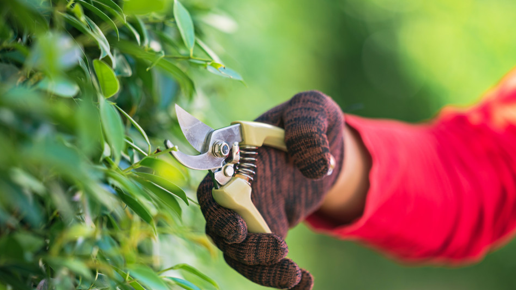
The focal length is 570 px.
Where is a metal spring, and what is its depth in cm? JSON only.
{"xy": [247, 162], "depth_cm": 42.0}
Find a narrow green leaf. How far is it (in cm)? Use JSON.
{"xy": [160, 64], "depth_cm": 38.4}
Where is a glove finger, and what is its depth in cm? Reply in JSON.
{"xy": [313, 132], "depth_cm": 42.2}
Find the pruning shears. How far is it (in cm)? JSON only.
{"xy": [229, 160], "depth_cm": 40.3}
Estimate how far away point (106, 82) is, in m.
0.326
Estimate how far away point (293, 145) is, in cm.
43.0
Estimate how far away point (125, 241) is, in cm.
39.0
